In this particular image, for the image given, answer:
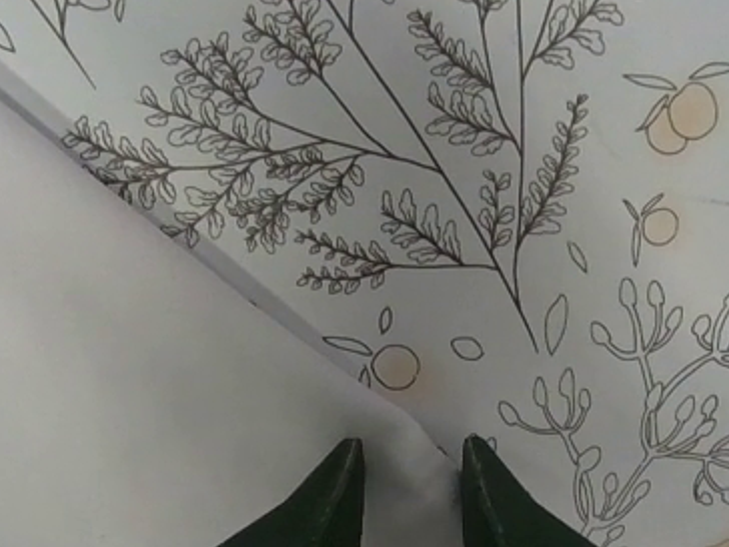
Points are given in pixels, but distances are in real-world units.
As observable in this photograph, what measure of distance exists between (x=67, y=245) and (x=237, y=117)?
0.122 feet

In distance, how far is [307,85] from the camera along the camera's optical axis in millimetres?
135

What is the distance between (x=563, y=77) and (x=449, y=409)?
64 mm

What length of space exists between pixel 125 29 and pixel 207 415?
0.068m

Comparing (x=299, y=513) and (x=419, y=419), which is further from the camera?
(x=419, y=419)

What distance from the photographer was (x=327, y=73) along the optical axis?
13.5 centimetres

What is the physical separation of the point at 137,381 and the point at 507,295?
70 mm

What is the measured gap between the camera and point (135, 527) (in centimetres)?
15.3

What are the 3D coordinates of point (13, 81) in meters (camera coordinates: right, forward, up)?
(-0.057, 0.135, 0.031)

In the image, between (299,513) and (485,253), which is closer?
(299,513)

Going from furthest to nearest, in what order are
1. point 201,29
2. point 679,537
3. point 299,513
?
point 679,537 > point 201,29 > point 299,513

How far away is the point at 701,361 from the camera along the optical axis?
14.7 cm

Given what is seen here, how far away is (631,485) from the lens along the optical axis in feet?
0.504

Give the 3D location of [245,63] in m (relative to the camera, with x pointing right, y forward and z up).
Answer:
(-0.019, 0.135, 0.034)

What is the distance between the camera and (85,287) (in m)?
0.143

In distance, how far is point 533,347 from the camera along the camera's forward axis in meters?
0.146

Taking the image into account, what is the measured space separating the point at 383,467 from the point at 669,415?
5.7 centimetres

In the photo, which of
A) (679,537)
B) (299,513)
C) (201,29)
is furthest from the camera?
(679,537)

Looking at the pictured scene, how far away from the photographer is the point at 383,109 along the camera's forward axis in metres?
0.136

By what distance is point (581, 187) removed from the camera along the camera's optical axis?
139 mm

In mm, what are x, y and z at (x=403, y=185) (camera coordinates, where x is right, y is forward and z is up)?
(7, 139, 15)

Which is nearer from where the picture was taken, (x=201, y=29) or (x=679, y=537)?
(x=201, y=29)

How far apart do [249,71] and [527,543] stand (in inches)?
3.47
